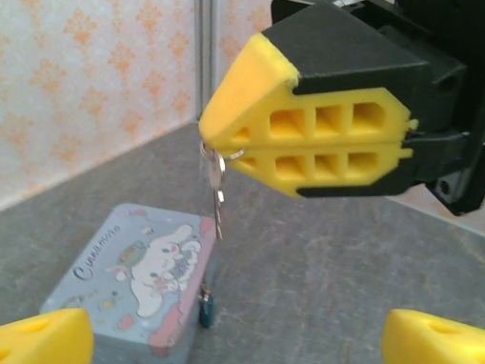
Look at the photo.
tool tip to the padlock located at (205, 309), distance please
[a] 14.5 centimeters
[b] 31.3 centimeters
[b] 31.3 centimeters
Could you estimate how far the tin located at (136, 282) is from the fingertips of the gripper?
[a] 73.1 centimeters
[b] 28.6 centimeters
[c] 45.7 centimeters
[b] 28.6 centimeters
